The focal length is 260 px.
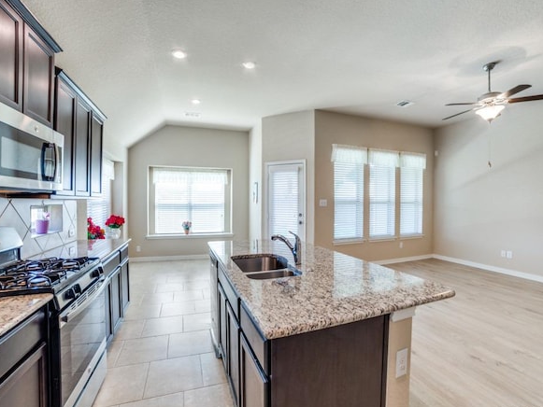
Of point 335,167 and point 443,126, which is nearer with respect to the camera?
point 335,167

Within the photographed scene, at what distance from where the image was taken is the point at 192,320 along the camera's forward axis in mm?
2898

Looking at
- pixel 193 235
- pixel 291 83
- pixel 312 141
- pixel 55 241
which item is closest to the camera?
pixel 55 241

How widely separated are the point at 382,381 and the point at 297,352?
1.65ft

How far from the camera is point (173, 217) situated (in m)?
5.67

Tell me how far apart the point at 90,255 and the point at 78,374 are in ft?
2.97

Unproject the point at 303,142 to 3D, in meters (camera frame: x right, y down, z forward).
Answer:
(0.56, -1.09, 4.71)

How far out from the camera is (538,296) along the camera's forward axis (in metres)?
3.70

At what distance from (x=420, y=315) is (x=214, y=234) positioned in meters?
4.08

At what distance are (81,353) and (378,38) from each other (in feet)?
11.3

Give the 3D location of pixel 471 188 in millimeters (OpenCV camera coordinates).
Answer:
(3892, -301, 5290)

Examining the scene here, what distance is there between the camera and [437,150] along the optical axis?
5902 millimetres

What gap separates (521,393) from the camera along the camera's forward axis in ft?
6.15

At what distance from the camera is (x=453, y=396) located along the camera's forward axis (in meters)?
1.84

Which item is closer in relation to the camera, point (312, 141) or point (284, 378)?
point (284, 378)

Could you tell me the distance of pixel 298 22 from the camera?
2312mm

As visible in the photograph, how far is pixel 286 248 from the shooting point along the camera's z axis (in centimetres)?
242

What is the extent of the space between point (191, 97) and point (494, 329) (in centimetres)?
469

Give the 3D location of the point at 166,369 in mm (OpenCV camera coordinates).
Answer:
(-837, 1322, 2073)

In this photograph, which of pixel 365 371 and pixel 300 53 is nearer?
pixel 365 371

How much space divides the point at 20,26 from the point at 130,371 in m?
2.38

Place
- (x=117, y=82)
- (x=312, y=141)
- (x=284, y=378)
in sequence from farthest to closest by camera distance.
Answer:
(x=312, y=141)
(x=117, y=82)
(x=284, y=378)

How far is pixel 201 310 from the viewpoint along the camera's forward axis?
10.3ft
